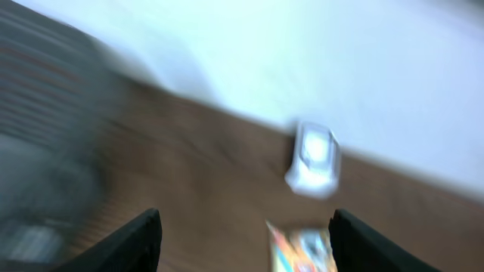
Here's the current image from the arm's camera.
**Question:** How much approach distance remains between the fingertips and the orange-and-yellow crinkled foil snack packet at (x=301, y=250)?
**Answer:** roughly 22.4 centimetres

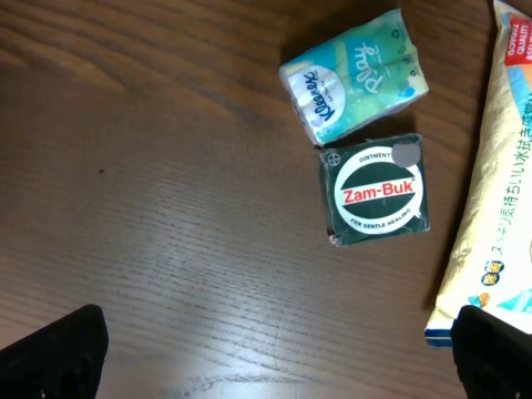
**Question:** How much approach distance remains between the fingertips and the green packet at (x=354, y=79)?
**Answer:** roughly 14.2 centimetres

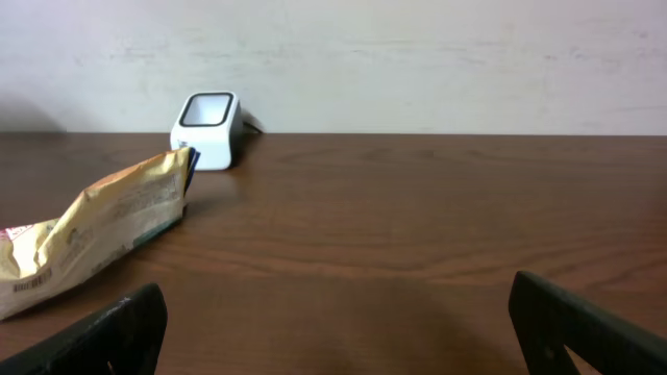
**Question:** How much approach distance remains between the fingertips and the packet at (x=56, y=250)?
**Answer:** roughly 15.7 centimetres

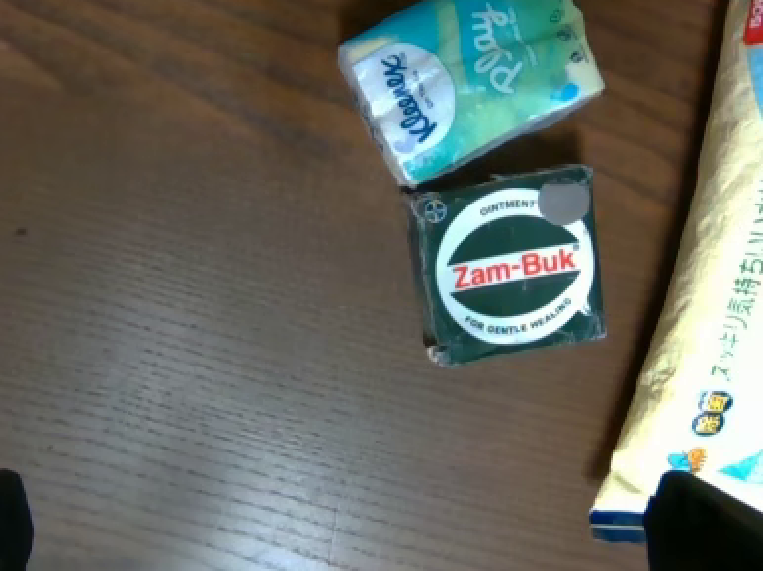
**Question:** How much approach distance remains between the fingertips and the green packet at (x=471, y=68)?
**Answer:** roughly 14.2 centimetres

